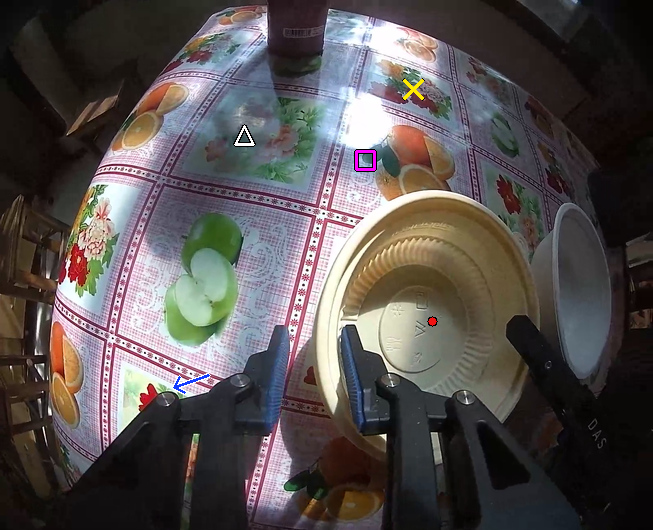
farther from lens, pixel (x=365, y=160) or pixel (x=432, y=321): pixel (x=365, y=160)
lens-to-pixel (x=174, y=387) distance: 130 millimeters
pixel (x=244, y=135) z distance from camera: 170 millimeters
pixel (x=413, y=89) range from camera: 200 millimeters
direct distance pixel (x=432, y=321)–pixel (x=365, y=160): 123 millimeters
